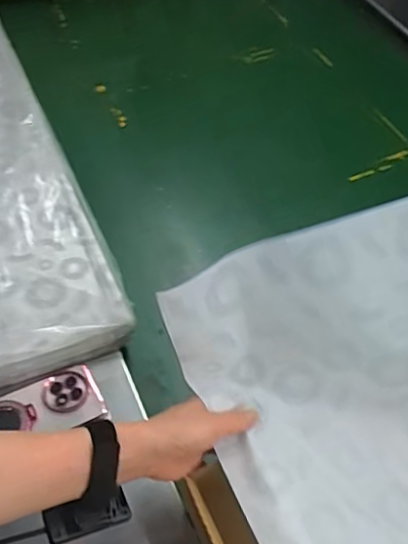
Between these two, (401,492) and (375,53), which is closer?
(401,492)

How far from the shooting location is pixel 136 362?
26.78 inches

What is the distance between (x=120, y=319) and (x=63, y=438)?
0.243 m

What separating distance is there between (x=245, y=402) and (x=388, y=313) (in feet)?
0.504

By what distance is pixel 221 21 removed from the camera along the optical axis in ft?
3.869

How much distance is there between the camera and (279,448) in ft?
1.593

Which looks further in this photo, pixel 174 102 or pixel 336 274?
pixel 174 102

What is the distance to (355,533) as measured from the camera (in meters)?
0.440

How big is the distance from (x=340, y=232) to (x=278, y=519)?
24.2 cm

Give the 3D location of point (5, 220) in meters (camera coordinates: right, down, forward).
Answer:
(-0.260, -0.063, 0.726)

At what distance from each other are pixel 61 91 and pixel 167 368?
0.690 meters

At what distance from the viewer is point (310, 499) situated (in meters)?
0.455

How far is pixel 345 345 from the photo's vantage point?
1.616ft

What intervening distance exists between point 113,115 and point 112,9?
15.15 inches

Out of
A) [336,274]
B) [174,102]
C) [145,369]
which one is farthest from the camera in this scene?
[174,102]

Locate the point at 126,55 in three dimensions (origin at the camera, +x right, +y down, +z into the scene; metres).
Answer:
(-0.151, -0.416, 1.110)

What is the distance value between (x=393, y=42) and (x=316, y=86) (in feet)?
0.543

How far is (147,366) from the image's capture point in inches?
26.53

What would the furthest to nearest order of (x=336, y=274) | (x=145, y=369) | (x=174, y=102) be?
(x=174, y=102) → (x=145, y=369) → (x=336, y=274)

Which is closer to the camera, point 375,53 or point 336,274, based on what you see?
point 336,274

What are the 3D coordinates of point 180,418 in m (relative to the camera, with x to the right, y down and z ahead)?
(-0.020, 0.127, 0.453)

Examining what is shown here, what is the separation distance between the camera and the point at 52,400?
1.959 feet

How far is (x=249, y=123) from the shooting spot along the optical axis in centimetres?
106.4
